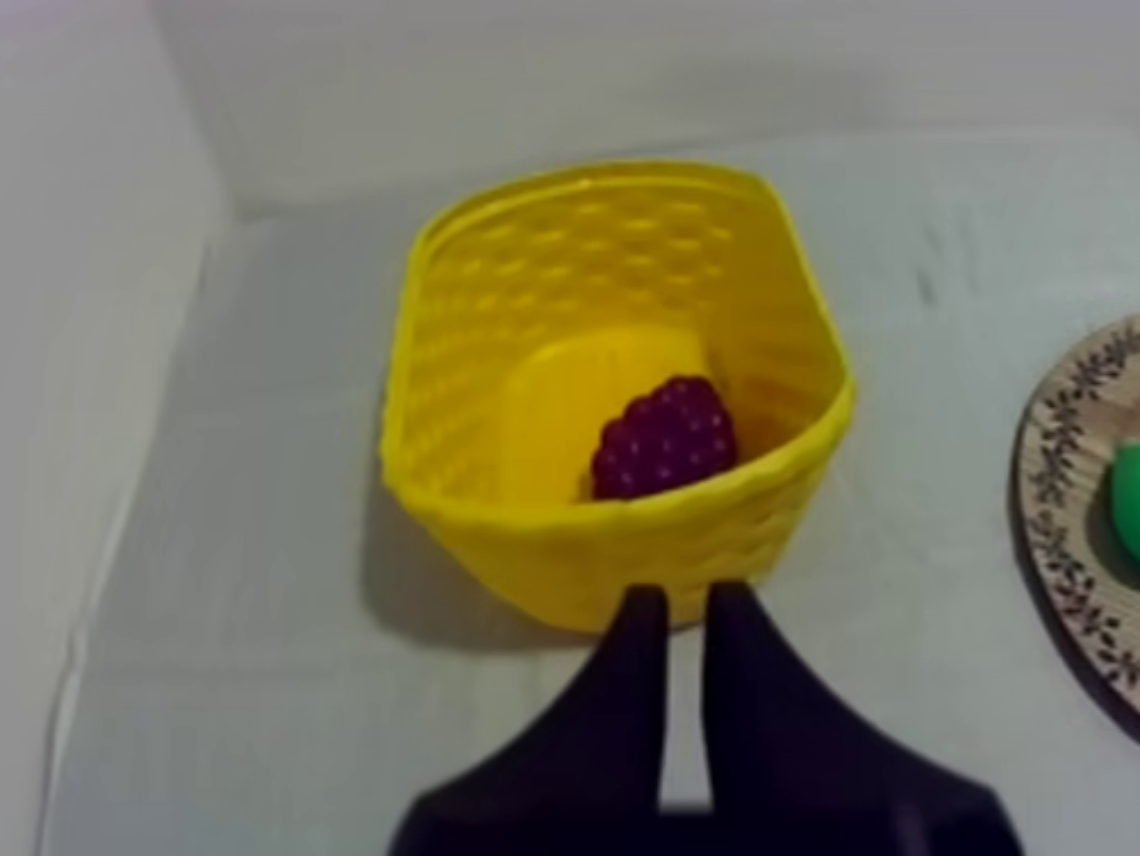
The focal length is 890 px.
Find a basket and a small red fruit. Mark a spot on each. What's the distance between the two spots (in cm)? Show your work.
Basket: pixel (610, 278), depth ≈ 51.1 cm
Small red fruit: pixel (670, 445), depth ≈ 41.9 cm
Offset in the image plane ≈ 10.2 cm
Depth offset = 51.1 - 41.9 = 9.2 cm
Straight-line distance = sqrt(offset in the image plane^2 + depth offset^2) = sqrt(10.2^2 + 9.2^2) = 13.7 cm
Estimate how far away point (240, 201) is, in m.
0.676
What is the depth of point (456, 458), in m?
0.428
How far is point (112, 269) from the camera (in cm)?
50.0
